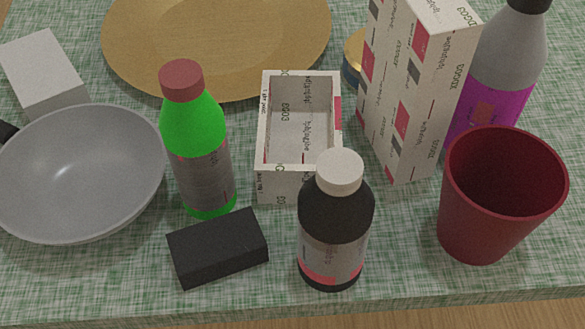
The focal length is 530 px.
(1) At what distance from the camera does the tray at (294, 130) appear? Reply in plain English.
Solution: Depth: 0.520 m.
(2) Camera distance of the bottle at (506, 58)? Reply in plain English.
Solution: Its depth is about 0.388 m.
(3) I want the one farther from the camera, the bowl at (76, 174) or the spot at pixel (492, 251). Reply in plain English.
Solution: the bowl at (76, 174)
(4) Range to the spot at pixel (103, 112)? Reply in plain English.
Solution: Roughly 0.490 m.
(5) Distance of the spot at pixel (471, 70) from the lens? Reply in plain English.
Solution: The depth is 0.413 m.
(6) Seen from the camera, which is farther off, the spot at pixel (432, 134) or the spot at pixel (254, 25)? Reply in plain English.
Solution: The spot at pixel (254, 25) sits farther back.
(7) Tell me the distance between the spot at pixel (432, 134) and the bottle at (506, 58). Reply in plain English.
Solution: roughly 0.082 m
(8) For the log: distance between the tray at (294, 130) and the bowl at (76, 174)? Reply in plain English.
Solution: Close to 0.210 m.
